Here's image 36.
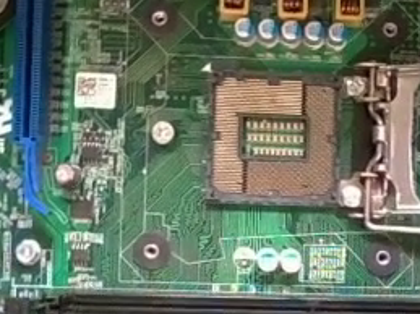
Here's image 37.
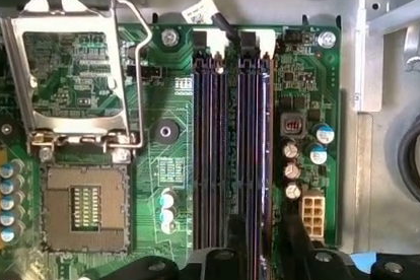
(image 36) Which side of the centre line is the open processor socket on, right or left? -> right
